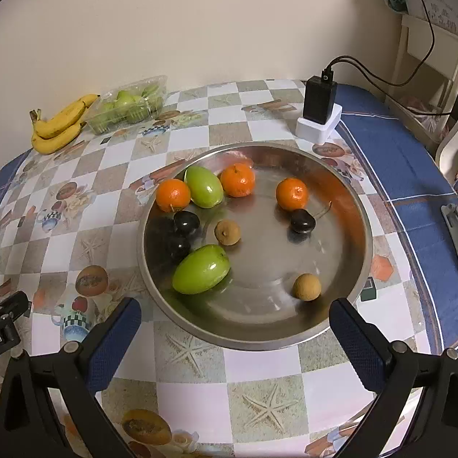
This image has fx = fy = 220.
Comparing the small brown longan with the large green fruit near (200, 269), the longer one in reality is the large green fruit.
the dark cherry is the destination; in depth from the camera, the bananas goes closer
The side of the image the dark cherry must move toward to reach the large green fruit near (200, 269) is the left.
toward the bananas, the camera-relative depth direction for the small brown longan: farther
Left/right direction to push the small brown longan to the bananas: left.
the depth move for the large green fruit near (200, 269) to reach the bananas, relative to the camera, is farther
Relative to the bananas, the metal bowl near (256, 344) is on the right in the image.
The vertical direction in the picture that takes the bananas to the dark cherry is down.
